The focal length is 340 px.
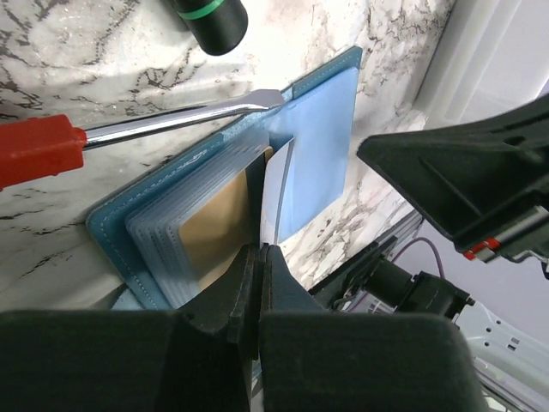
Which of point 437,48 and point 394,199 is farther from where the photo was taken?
point 394,199

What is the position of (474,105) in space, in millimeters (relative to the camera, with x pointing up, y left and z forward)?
(111, -208, 350)

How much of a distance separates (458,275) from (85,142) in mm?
840

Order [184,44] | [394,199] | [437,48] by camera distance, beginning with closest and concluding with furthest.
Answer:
[184,44], [437,48], [394,199]

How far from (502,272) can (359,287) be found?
0.391 metres

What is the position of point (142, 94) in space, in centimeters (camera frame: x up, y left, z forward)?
(3.5, 4.0, 10.0)

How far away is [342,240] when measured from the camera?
1.182 feet

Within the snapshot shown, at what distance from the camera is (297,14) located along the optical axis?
0.133 m

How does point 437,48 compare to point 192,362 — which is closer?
point 192,362

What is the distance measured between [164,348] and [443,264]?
2.791 ft

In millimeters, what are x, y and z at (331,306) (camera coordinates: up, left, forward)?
(-136, -76, 474)

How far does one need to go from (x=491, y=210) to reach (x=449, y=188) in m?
0.026

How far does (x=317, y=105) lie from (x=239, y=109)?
0.240 ft

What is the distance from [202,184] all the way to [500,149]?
15.5cm

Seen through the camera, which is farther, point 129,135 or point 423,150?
point 423,150

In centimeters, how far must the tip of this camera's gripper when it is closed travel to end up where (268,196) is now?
2.5

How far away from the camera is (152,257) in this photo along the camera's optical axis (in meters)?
0.121

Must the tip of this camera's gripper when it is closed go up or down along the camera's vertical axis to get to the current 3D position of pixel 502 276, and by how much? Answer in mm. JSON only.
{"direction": "down", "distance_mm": 122}

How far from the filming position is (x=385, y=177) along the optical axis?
0.208 meters

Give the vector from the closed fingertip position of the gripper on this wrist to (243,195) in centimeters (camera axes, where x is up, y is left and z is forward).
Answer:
(2.5, 0.7, -1.3)

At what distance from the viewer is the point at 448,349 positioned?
3.1 centimetres

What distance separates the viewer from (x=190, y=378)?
0.133 ft

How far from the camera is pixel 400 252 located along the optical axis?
76.6 centimetres

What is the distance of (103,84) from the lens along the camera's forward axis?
9.0cm

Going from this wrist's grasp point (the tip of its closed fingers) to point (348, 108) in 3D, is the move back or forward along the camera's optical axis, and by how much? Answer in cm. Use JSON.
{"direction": "forward", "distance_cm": 4.9}

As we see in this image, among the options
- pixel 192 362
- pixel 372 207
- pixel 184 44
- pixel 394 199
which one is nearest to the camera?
pixel 192 362

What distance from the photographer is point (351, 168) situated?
0.879 feet
